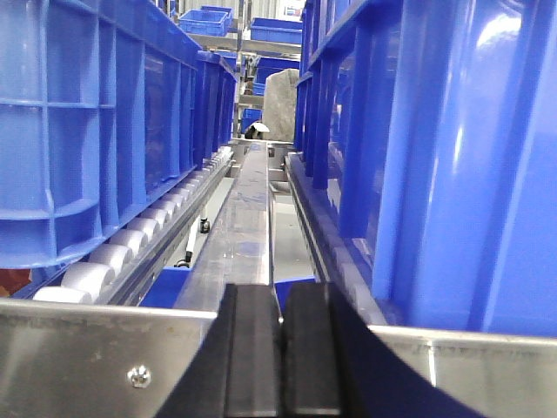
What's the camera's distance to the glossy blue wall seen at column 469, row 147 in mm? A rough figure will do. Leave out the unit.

185

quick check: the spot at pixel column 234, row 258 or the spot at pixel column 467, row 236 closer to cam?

spot at pixel column 467, row 236

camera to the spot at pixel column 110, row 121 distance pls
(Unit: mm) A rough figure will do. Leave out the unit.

282

